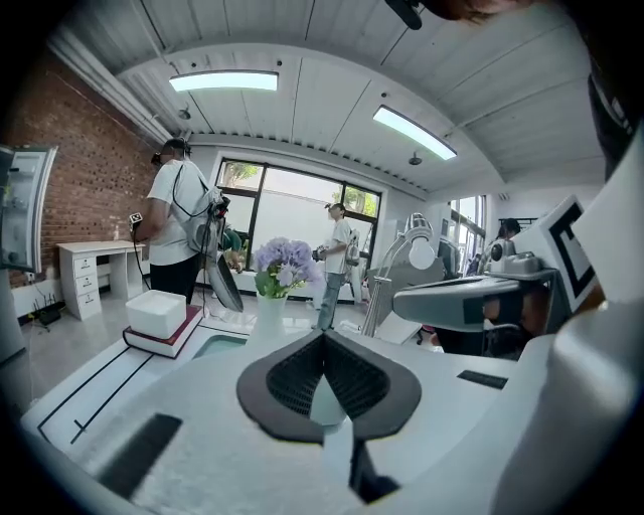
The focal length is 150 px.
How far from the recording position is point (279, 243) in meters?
0.239

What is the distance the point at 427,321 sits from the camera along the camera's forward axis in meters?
0.088

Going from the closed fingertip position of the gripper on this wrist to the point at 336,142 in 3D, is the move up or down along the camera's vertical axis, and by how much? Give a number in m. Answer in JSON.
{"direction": "up", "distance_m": 1.980}

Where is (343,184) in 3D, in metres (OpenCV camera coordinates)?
(0.456, -1.511, 3.026)

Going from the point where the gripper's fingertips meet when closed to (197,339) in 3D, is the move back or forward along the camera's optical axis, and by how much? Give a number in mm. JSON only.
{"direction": "forward", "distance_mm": 224}

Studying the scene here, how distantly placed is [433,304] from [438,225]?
15.134 ft

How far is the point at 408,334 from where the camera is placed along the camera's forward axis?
1.835 ft

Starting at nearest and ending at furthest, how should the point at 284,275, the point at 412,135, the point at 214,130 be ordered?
the point at 284,275
the point at 412,135
the point at 214,130

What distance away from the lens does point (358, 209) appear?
10.458 ft

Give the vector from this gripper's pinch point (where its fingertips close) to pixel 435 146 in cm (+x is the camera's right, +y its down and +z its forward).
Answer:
(135.2, -137.3, 122.7)

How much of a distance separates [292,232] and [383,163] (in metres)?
2.257

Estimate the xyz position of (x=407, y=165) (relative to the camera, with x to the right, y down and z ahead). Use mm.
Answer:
(1612, -1718, 2416)

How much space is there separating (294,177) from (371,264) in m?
2.518

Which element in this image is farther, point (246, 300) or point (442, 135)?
point (246, 300)

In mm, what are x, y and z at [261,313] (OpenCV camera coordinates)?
(-115, 109, 265)

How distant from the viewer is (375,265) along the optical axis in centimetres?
329.6

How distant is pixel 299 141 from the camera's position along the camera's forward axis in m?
2.306

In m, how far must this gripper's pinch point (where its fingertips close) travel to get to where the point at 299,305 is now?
2.689

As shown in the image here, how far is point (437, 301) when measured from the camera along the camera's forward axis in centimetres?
8.4

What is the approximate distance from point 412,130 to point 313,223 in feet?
7.328

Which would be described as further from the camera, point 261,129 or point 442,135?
point 261,129

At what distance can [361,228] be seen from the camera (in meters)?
3.283

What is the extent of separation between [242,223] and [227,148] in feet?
4.859

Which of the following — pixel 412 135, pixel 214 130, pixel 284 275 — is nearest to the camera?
pixel 284 275

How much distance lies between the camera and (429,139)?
1.265 meters

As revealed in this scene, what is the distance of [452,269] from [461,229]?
1327mm

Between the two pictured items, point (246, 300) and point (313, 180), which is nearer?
point (246, 300)
